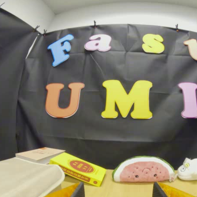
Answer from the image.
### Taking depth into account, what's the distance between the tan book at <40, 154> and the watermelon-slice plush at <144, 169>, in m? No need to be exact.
0.55m

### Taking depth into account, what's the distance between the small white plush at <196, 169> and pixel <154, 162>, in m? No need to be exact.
0.22m

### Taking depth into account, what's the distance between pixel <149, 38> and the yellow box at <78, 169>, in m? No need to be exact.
1.21m

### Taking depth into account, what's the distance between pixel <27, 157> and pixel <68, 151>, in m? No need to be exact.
0.43m

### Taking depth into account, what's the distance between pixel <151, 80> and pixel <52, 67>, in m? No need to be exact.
0.84m

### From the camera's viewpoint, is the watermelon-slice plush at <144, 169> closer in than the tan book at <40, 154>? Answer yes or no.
yes

